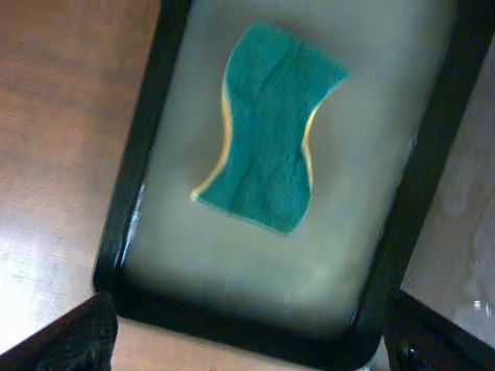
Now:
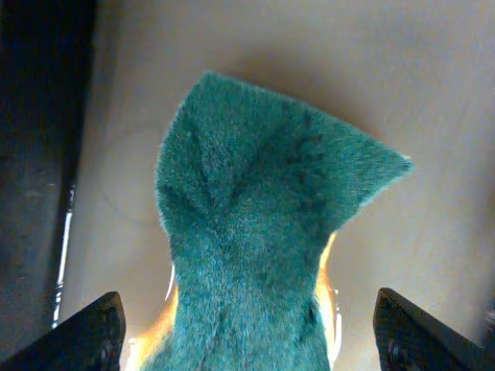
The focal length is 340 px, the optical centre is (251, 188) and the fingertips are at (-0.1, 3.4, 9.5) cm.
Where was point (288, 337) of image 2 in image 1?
[289, 160]
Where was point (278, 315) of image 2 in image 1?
[283, 149]
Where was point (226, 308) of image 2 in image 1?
[255, 150]
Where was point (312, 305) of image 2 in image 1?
[300, 150]
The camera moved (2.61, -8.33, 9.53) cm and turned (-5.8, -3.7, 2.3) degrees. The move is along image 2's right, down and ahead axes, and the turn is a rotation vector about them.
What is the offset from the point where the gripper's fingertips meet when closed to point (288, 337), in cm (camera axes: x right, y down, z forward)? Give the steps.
In image 1: (289, 160)
Lens distortion: small
With the camera's turn undone = (289, 160) rotated by (5.8, 3.7, -2.3) degrees = (310, 123)
Disparity in y = 123 - 337 = -214 px
Pixels from centre = 123 - 188 = -65 px
Depth = (focal length * move down - pixels from centre * move ahead) / disparity = (340 * (-8.33) - (-65) * 9.53) / (-214) = (-2832.2 - (-619.45)) / (-214) = -2212.75 / (-214) = 10.3 cm
Right of the camera = (x - centre x) * depth / focal length = (288 - 251) * 10.3 / 340 = 1.1 cm
Down from the camera = (y - centre y) * depth / focal length = (337 - 188) * 10.3 / 340 = 4.5 cm
Offset = (right, down, depth) - fingertips = (1.1, 4.5, 10.3) - (-0.1, 3.4, 9.5) = (1.2, 1.1, 0.8) cm
Between the fingers? maybe
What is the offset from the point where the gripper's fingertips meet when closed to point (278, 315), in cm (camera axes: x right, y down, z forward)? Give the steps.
In image 1: (283, 149)
Lens distortion: small
With the camera's turn undone = (283, 149) rotated by (5.8, 3.7, -2.3) degrees = (304, 111)
Disparity in y = 111 - 315 = -204 px
Pixels from centre = 111 - 188 = -77 px
Depth = (focal length * move down - pixels from centre * move ahead) / disparity = (340 * (-8.33) - (-77) * 9.53) / (-204) = (-2832.2 - (-733.81)) / (-204) = -2098.39 / (-204) = 10.3 cm
Right of the camera = (x - centre x) * depth / focal length = (278 - 251) * 10.3 / 340 = 0.8 cm
Down from the camera = (y - centre y) * depth / focal length = (315 - 188) * 10.3 / 340 = 3.8 cm
Offset = (right, down, depth) - fingertips = (0.8, 3.8, 10.3) - (-0.1, 3.4, 9.5) = (0.9, 0.4, 0.8) cm
Between the fingers? yes
